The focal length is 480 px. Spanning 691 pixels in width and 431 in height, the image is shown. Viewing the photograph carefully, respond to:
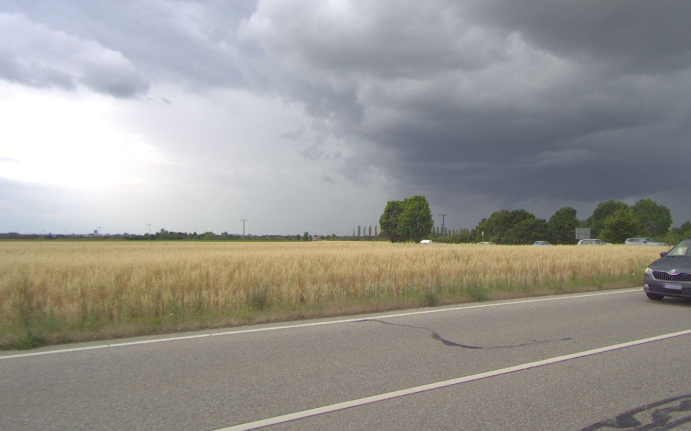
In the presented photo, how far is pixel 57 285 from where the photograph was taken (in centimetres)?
838

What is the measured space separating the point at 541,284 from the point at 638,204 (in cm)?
7676

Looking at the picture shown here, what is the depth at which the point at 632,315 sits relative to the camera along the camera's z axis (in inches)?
329

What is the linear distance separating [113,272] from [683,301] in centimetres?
1169

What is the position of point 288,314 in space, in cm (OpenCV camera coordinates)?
(-100, 167, 842)

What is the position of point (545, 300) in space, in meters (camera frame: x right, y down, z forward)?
(4.25, 1.74, 9.95)

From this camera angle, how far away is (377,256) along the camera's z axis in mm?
12365

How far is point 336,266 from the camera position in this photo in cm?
1106

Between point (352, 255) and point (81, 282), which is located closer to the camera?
point (81, 282)

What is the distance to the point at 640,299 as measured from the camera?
1025 cm

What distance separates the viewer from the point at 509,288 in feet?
37.1

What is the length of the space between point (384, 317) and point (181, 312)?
3385mm

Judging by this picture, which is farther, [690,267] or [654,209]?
[654,209]

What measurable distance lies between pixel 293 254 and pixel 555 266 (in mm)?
8845

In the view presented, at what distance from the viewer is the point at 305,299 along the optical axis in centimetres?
946

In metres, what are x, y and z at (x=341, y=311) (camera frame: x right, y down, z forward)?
(-0.06, 1.71, 8.82)

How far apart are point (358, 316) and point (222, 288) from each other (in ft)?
8.86

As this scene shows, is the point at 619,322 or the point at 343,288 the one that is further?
the point at 343,288

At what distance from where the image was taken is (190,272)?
9.50 metres

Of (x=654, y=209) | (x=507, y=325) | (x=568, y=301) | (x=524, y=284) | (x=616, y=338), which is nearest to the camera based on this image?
(x=616, y=338)

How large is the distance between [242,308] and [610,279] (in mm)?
10655

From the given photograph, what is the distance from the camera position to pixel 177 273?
9498 millimetres

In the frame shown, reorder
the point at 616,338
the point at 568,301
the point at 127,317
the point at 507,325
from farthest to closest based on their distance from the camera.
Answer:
1. the point at 568,301
2. the point at 127,317
3. the point at 507,325
4. the point at 616,338
